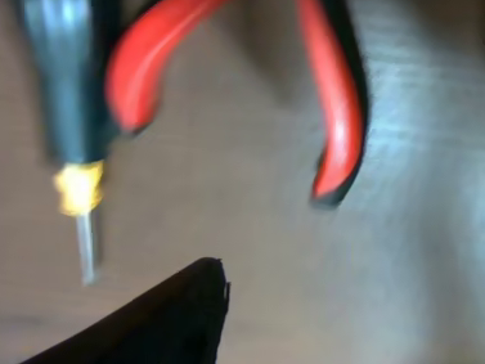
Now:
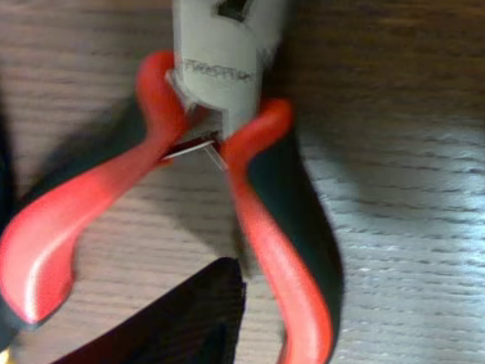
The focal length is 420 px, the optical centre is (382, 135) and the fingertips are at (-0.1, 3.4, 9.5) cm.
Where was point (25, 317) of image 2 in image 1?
[122, 124]
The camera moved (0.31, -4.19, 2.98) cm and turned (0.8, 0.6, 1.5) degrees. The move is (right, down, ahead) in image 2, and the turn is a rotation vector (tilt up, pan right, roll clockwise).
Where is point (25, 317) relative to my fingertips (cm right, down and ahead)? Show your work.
Same point in image 1: (122, 124)
Lens distortion: small
Corrected for the turn = (122, 124) rotated by (-0.8, -0.6, -1.5) degrees = (116, 137)
Disparity in y = 137 − 317 = -180 px
Pixels from centre = 137 − 135 = 2 px
Depth = (focal length × move down − pixels from centre × move ahead) / disparity = (420 × (-4.19) − 2 × 2.98) / (-180) = (-1759.8 − 5.96) / (-180) = -1765.76 / (-180) = 9.8 cm
Right of the camera = (x − centre x) × depth / focal length = (25 − 382) × 9.8 / 420 = -8.3 cm
Down from the camera = (y − centre y) × depth / focal length = (317 − 135) × 9.8 / 420 = 4.2 cm
From the fingertips = (right, down, depth) − fingertips = (-8.3, 4.2, 9.8) − (-0.1, 3.4, 9.5) = (-8.2, 0.8, 0.3) cm
Would closing now pinch that exact spot? no
